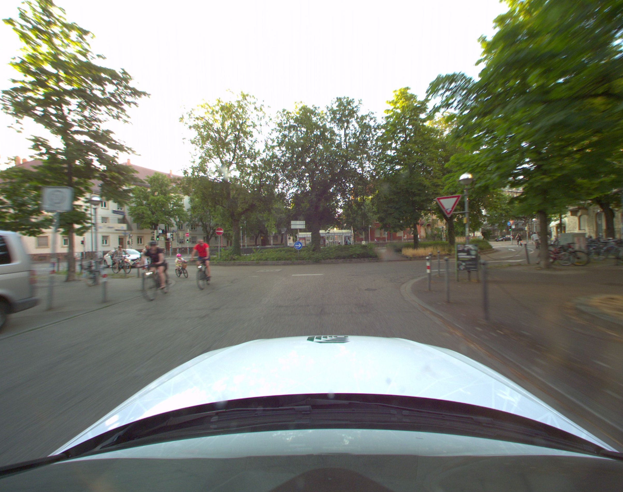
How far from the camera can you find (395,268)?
1267 centimetres

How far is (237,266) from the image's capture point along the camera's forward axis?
17716mm

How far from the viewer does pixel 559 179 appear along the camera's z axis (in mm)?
8300

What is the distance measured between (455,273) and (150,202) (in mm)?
47732

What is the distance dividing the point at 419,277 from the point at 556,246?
816 centimetres

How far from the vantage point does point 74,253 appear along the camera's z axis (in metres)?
11.9

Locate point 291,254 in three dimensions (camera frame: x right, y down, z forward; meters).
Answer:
(-1.52, 0.62, 19.51)

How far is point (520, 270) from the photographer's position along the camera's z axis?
9729 millimetres

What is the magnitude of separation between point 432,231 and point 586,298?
7023cm

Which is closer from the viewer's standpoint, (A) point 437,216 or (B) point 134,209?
(A) point 437,216

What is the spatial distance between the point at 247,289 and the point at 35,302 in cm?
456

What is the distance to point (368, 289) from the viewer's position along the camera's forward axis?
749 cm

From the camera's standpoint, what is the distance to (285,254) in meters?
18.4

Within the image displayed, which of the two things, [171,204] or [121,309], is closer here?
[121,309]

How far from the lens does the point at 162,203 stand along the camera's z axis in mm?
44268

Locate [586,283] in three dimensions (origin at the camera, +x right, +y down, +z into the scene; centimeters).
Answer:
(815, 109, 707)

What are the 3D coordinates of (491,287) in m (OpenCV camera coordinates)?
(5.14, 1.17, 6.95)

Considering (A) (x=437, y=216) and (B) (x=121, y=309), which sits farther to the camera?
(A) (x=437, y=216)

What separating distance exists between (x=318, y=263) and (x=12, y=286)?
13884 mm

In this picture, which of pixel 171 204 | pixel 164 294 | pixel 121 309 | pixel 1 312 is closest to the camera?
pixel 1 312

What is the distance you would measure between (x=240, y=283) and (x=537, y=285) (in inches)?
373

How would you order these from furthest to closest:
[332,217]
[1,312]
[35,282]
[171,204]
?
[171,204] > [332,217] > [35,282] > [1,312]

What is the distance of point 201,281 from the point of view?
1073 cm
